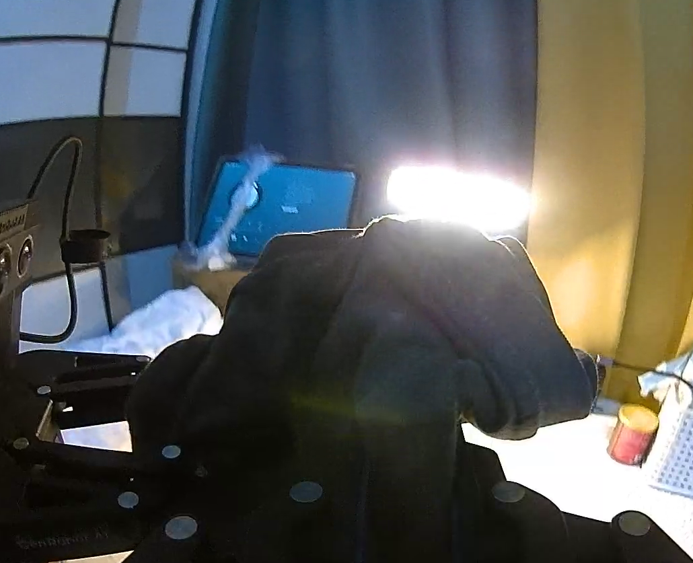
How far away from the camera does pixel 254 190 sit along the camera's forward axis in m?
0.638

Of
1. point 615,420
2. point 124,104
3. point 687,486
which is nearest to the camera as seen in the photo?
point 687,486

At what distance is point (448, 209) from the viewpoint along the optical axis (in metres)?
0.452

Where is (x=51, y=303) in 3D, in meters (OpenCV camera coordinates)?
(-0.478, 0.028, 0.542)

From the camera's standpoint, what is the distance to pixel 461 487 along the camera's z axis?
0.076m

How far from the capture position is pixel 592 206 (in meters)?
0.434

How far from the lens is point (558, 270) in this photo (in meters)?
0.496

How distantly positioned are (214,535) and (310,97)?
28.25 inches

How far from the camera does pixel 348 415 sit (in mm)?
100

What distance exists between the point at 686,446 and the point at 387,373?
1.503ft

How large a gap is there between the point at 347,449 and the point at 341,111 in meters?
0.619

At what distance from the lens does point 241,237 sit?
24.33 inches

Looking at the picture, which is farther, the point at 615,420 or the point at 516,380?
the point at 615,420

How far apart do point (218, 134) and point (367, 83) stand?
29.2 centimetres

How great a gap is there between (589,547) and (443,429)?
42 millimetres

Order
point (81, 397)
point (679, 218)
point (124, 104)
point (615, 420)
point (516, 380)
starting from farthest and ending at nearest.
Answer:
point (124, 104) > point (615, 420) > point (679, 218) > point (81, 397) > point (516, 380)

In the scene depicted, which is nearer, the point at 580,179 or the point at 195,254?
the point at 580,179

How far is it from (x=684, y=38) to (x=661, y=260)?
304mm

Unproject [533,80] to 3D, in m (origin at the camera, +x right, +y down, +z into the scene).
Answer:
(0.235, -0.270, 0.459)

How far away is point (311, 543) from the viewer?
0.067m

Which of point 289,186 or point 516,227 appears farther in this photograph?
point 289,186

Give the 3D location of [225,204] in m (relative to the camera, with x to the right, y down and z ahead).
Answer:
(-0.195, -0.122, 0.636)

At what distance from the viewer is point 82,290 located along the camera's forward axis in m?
0.585
